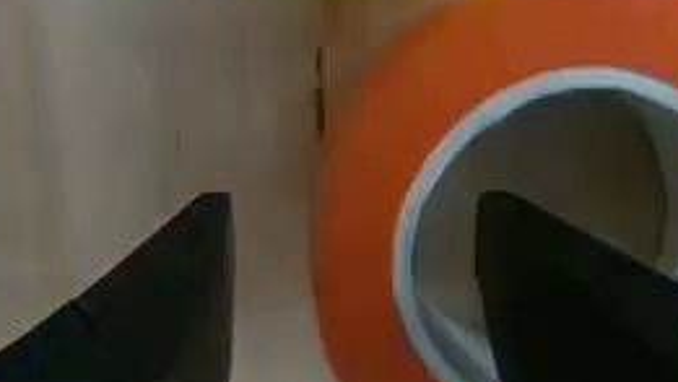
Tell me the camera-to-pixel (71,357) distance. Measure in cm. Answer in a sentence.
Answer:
In this image, the depth of pixel (71,357) is roughly 6.6 centimetres.
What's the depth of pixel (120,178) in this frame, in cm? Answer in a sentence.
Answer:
From where the picture was taken, pixel (120,178) is about 11.6 centimetres away.
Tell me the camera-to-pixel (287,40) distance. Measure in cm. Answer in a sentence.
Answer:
The z-distance from the camera to pixel (287,40) is 11.2 centimetres.
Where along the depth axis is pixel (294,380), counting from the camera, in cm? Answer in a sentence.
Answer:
In camera coordinates, pixel (294,380) has a depth of 12.3 centimetres.
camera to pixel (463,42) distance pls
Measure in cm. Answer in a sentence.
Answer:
Seen from the camera, pixel (463,42) lies at a depth of 9.1 centimetres.
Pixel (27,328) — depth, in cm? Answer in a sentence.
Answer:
Pixel (27,328) has a depth from the camera of 12.0 centimetres.
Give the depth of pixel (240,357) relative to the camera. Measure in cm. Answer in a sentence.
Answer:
Pixel (240,357) sits 12.2 centimetres from the camera.
